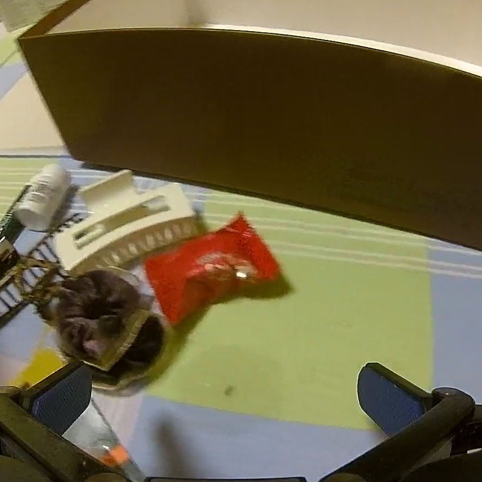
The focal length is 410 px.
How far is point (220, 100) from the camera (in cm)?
21.1
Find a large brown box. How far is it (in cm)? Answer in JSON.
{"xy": [361, 78], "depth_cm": 16.6}
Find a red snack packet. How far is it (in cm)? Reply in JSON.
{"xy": [203, 271], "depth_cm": 21.6}
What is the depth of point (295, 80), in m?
0.18
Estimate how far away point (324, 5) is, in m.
0.34
